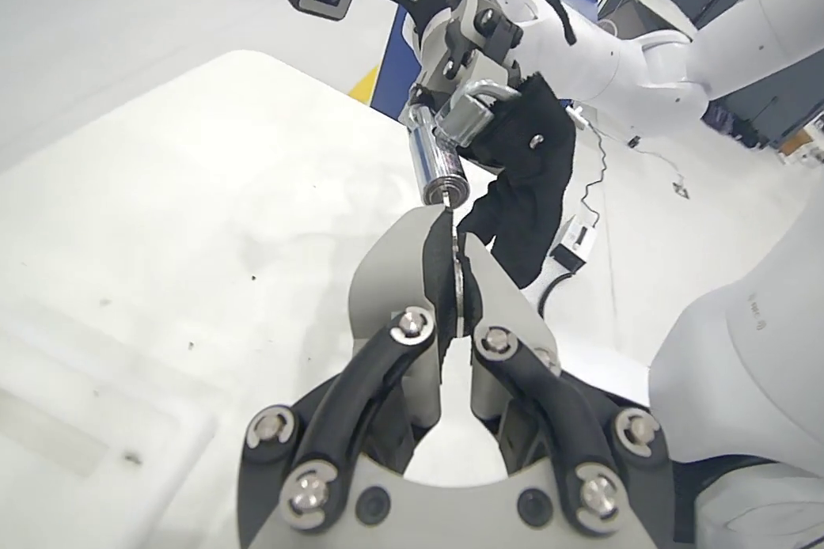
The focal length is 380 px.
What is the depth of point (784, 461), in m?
0.334
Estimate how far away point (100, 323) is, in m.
0.309
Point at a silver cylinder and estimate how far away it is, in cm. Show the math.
Position in the image: (435, 159)
Edges: (413, 162), (456, 151)
Apparent size = √((456 - 413)² + (162 - 151)²) = 44 px
Real size ≈ 1.8 cm
Distance = focal length × real size / apparent size = 380 × 1.8 / 44 = 15.5 cm
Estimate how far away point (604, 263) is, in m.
1.651
